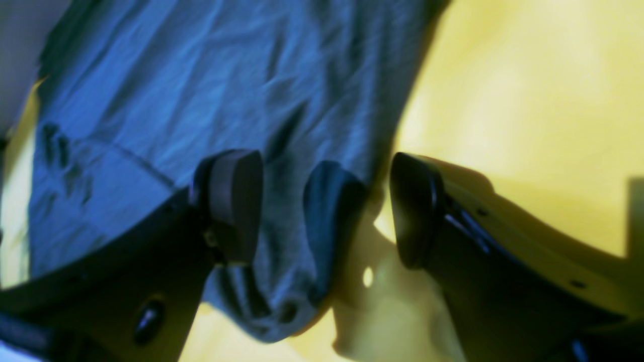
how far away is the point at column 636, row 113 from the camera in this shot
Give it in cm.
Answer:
About 7.5 cm.
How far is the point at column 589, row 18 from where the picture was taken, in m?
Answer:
About 0.084 m.
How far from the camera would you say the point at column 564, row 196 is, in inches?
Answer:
About 3.2 in.
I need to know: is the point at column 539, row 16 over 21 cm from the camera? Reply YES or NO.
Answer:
NO.
